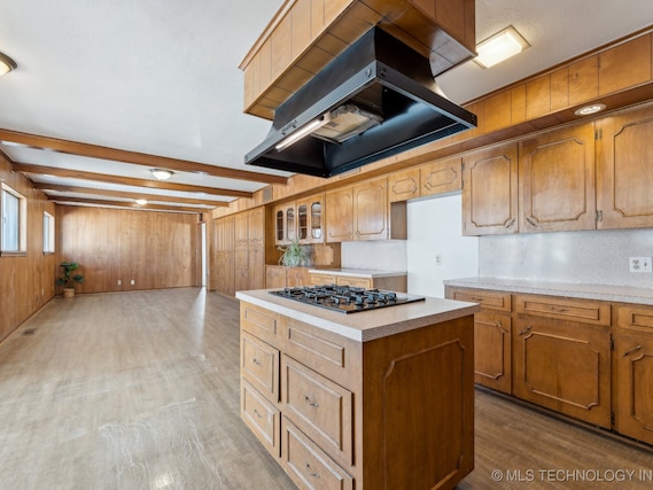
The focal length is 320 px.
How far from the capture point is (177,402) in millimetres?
2544

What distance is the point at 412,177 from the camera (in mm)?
3477

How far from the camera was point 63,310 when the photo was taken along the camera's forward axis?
628cm

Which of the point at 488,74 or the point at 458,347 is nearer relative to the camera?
the point at 458,347

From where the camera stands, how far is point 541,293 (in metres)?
2.24

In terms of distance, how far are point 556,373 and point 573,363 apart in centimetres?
14

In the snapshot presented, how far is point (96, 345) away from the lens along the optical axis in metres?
4.03

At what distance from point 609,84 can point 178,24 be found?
257 centimetres

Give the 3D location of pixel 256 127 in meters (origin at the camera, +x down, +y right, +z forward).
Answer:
(-1.20, -0.72, 3.28)

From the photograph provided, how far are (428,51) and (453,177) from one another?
5.79 ft

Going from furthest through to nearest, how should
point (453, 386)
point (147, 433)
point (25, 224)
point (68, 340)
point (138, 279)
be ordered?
1. point (138, 279)
2. point (25, 224)
3. point (68, 340)
4. point (147, 433)
5. point (453, 386)

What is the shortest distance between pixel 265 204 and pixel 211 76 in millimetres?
4175

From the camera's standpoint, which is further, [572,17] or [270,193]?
[270,193]

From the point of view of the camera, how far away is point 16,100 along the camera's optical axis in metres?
2.71

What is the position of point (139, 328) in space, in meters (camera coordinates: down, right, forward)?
(1.25, -2.80, 4.84)

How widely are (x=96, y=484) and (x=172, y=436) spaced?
455mm

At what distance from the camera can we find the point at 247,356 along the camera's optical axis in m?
2.11

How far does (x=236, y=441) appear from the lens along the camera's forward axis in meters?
2.03

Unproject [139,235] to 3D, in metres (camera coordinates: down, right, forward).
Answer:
(-0.27, -5.39, 9.31)

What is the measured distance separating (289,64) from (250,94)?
53cm

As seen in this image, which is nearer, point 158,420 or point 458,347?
point 458,347

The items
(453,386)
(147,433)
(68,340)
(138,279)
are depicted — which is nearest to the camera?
(453,386)

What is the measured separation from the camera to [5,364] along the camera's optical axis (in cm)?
337
